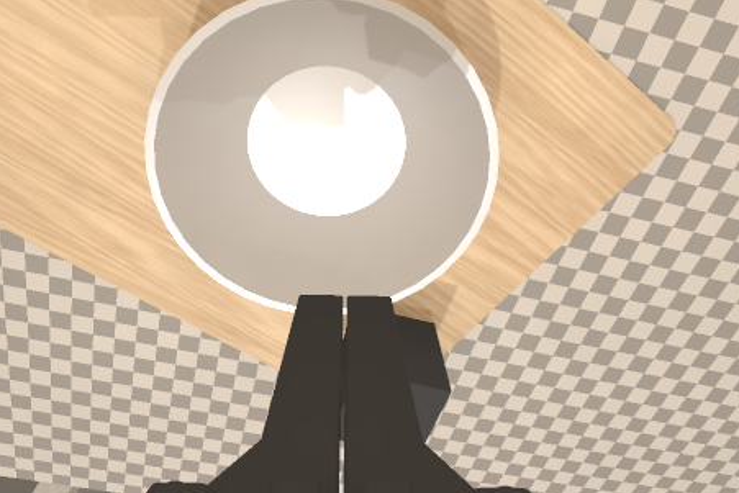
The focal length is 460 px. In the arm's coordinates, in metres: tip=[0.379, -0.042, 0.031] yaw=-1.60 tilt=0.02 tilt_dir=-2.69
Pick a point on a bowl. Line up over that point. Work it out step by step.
Bowl: at (321, 148)
Spot straight below the gripper: (345, 171)
Offset right in the image ≈ -0.009 m
Offset up in the image ≈ 0.009 m
Image right, in the arm's axes = (cos(yaw), sin(yaw)) = (cos(-1.60), sin(-1.60)) = (-0.029, -1.000)
Image up, in the arm's axes = (-sin(yaw), cos(yaw)) = (1.000, -0.029)
Move = offset right × image right + offset up × image up = -0.009 × (-0.029, -1.000) + 0.009 × (1.000, -0.029) = (0.009, 0.009) m
Target = tip + move = (0.379, -0.042) + (0.009, 0.009) = (0.388, -0.033) m
Length of the move = √(0.009² + 0.009²) = 0.013 m
Lined up before the move (within 0.02 m)? 0.013 < 0.02, so yes
